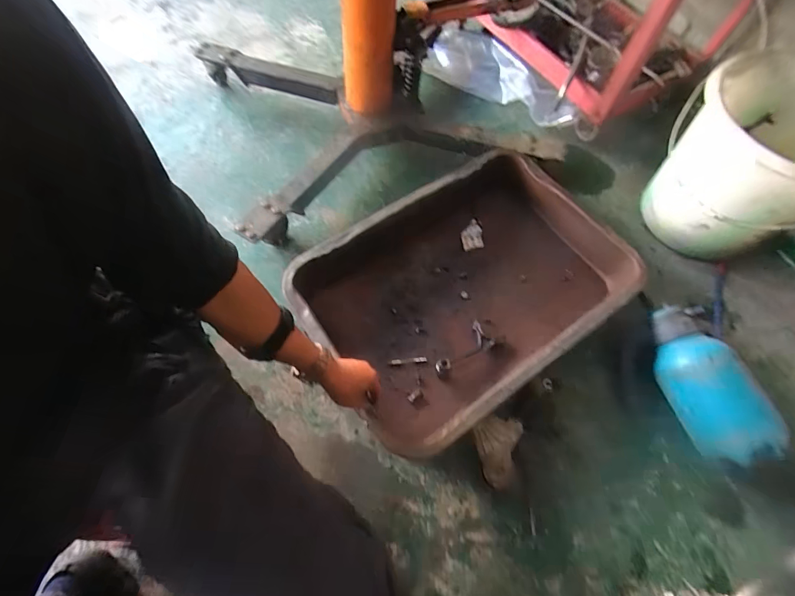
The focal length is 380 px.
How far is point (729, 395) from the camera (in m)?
0.626
